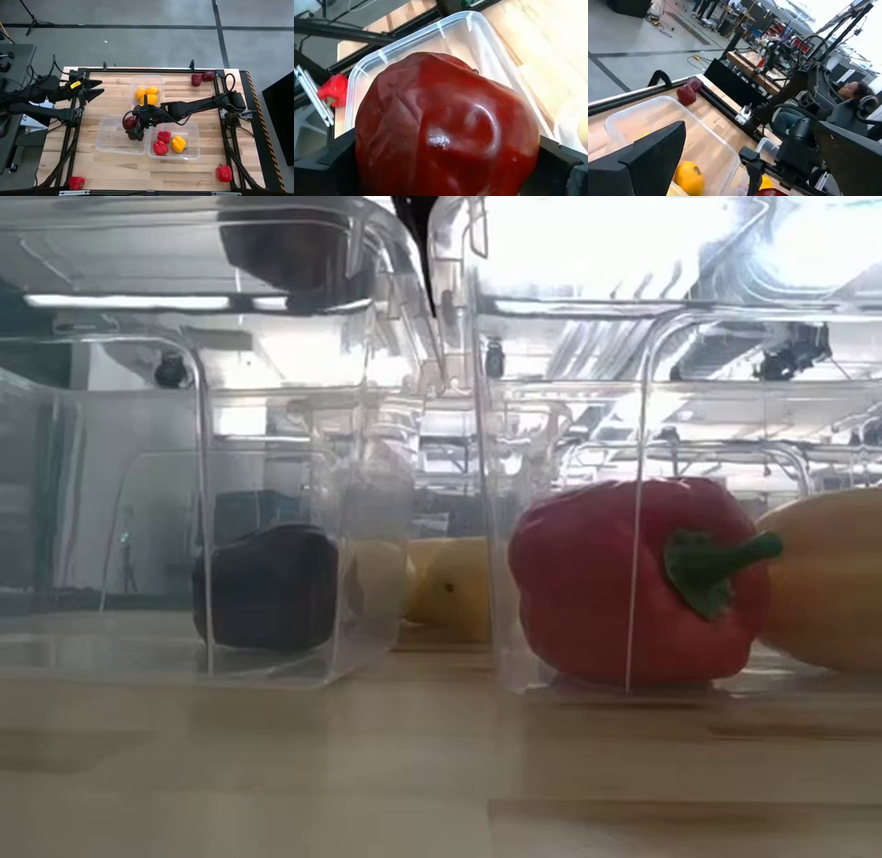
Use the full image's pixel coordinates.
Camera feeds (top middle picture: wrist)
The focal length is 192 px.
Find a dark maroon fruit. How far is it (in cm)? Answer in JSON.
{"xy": [444, 132], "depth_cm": 6.1}
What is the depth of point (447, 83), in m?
0.07
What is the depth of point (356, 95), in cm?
24.5
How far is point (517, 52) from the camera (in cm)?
34.2
